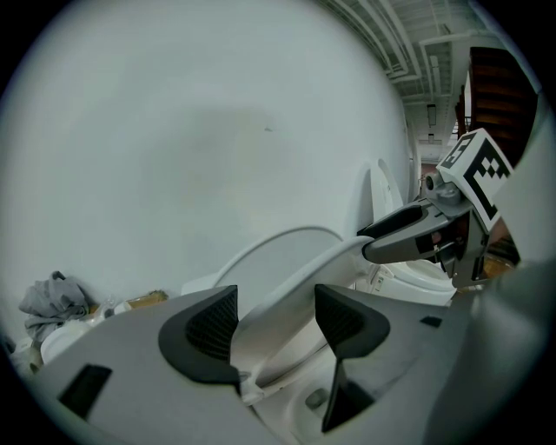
Need depth of the surface at (236, 179) from the camera. (in inches) Digits only.
13.0
At what distance from the camera does the surface at (261, 118) appear (inches)? Digits only.
12.8
ok so the surface at (256, 124) and the surface at (328, 333), which one is further away from the camera in this shot
surface at (256, 124)
What distance is the surface at (338, 171) from the camera at (inches)? Digits only.
21.4
